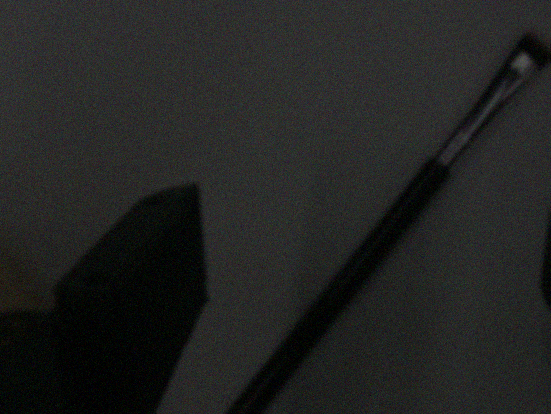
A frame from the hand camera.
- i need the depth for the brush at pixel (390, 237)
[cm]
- 15.0cm.
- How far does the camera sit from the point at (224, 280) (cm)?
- 16.0cm.
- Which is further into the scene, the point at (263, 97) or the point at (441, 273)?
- The point at (263, 97).
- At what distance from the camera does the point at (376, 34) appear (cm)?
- 16.4cm.
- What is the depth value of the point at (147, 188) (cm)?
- 17.2cm.
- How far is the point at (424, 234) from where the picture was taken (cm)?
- 14.8cm.
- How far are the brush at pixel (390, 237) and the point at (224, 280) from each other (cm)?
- 5.1cm.
